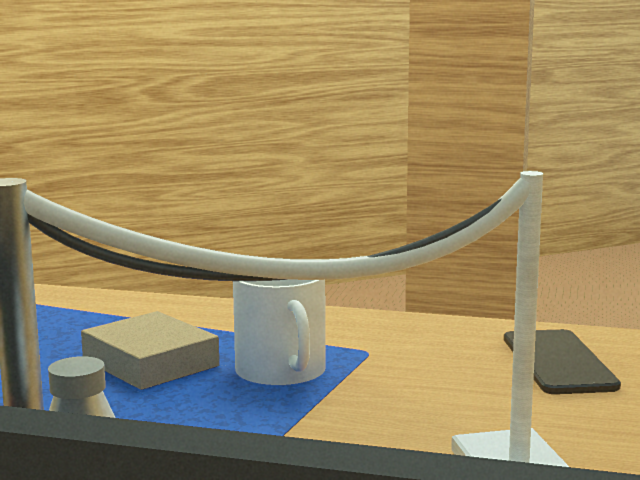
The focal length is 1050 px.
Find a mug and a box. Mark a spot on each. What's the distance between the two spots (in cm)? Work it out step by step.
Mug: at (279, 330), depth ≈ 91.5 cm
Box: at (151, 349), depth ≈ 93.0 cm
Offset in the image plane ≈ 11.5 cm
Depth offset = 93.0 − 91.5 = 1.5 cm
Straight-line distance = √(offset in the image plane² + depth offset²) = √(11.5² + 1.5²) = 11.6 cm
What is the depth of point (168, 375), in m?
0.934
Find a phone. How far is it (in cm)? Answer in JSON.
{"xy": [567, 364], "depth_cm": 95.1}
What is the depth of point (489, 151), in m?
2.461
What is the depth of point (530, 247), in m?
0.704
